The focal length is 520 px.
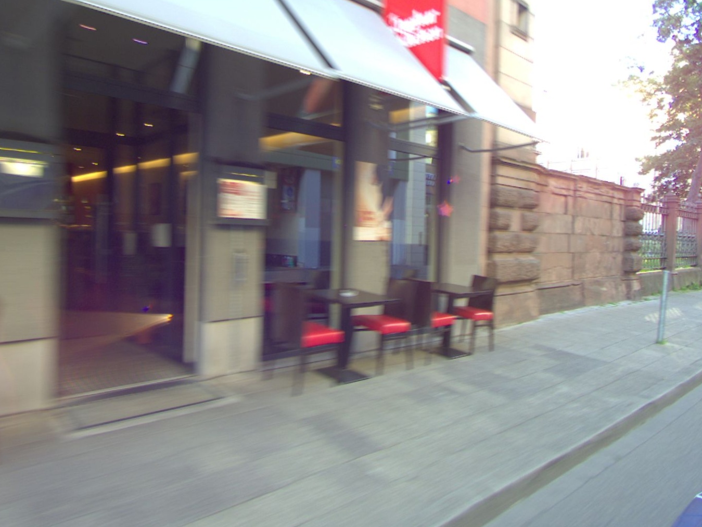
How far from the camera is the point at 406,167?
25.5 ft

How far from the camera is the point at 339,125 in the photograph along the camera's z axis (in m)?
5.49

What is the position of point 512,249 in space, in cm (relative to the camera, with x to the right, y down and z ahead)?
(247, -22, 829)

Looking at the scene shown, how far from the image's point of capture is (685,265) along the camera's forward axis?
15.8m

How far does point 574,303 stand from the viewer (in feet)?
33.0

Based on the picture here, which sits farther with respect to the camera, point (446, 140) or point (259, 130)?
point (446, 140)

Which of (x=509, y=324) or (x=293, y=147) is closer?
(x=509, y=324)

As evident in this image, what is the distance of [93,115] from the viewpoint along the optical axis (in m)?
8.19

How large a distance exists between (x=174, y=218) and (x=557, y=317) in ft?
21.1

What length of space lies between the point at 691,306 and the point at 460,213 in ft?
23.6

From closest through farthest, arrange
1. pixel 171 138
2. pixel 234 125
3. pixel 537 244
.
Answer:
pixel 234 125, pixel 171 138, pixel 537 244

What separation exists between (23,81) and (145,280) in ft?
8.95

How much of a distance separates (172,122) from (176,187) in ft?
2.21

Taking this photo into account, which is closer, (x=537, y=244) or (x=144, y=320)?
(x=144, y=320)

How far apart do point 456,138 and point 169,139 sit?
3665 millimetres

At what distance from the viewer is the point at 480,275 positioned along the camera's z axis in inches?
266

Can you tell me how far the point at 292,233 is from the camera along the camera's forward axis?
9.71m

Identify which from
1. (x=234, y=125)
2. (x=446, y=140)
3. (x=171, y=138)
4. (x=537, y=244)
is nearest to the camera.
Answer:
(x=234, y=125)

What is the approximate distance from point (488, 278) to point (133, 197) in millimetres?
5118

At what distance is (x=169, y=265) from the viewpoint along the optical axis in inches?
213

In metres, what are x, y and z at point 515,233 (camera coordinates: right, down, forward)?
(2.52, -0.46, 8.30)

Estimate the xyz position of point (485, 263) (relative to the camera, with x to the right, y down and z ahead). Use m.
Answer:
(1.96, -0.01, 7.90)

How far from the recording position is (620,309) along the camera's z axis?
10304 millimetres
